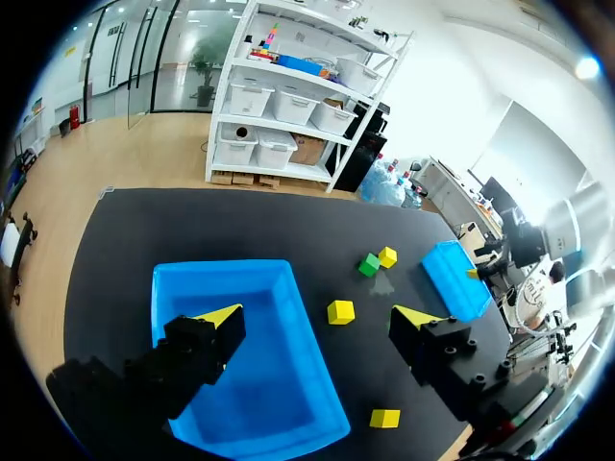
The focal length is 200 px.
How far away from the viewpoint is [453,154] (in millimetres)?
2746

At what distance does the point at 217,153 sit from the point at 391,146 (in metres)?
2.188

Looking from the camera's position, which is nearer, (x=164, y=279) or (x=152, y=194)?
(x=164, y=279)

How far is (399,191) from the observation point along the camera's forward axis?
165.9 cm

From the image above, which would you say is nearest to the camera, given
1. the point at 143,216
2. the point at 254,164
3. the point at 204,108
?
the point at 143,216

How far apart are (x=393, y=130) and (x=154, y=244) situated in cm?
274.5

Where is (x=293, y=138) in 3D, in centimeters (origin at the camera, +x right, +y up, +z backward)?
(-19.2, 78.9, -152.7)

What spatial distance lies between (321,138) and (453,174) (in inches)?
80.68

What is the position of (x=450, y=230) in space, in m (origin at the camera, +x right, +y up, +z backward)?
(0.608, 0.017, -0.781)

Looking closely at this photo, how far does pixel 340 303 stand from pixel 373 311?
0.087 m

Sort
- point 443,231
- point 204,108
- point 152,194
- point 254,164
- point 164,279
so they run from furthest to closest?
1. point 204,108
2. point 254,164
3. point 443,231
4. point 152,194
5. point 164,279

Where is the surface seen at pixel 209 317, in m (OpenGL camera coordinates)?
(-0.052, -0.040, -0.082)

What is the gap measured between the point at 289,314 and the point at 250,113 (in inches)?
52.54

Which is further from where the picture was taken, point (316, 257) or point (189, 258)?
point (316, 257)

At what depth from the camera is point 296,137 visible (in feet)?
4.973

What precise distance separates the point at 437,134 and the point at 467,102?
873 millimetres

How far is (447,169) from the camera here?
7.892 ft

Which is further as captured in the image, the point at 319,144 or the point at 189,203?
the point at 319,144

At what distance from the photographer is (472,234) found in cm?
160.8

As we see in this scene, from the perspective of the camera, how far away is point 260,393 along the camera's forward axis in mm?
186

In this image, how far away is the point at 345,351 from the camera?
269 mm

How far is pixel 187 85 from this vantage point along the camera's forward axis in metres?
1.731

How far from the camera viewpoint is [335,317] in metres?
0.280
